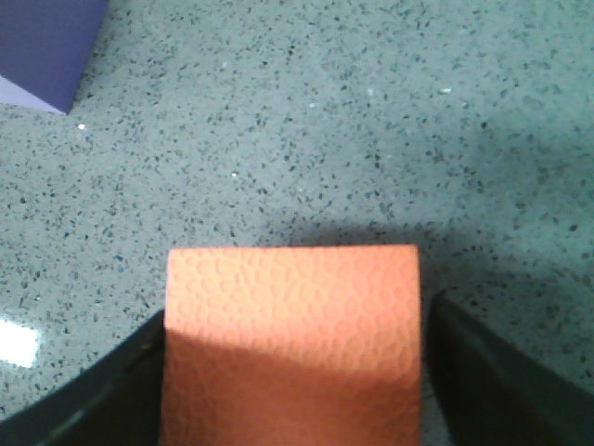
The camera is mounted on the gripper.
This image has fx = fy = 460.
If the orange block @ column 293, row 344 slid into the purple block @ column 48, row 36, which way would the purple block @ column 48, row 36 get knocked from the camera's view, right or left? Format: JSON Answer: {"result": "left"}
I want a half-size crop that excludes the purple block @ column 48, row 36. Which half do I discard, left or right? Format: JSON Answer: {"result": "left"}
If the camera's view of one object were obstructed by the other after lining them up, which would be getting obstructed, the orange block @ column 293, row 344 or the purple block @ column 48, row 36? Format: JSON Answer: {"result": "the purple block"}
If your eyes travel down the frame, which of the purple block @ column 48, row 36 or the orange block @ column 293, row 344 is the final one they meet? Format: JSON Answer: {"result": "the orange block"}
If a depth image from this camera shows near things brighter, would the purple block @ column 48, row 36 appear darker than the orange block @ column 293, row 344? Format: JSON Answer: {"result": "yes"}
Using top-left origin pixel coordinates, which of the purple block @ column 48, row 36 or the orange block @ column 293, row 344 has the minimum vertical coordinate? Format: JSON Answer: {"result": "the purple block"}
